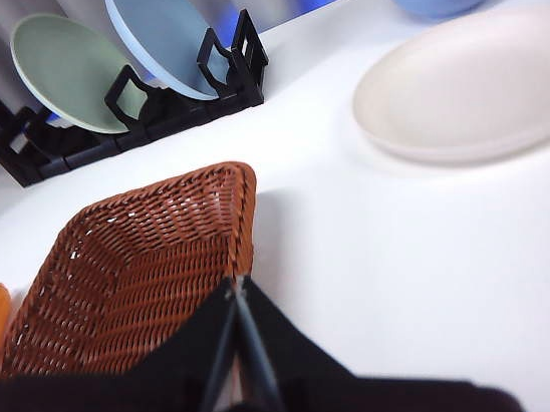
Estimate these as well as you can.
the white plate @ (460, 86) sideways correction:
Right by 20 centimetres
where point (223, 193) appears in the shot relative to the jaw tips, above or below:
Above
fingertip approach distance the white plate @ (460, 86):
32 centimetres
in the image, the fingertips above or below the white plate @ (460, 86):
Below
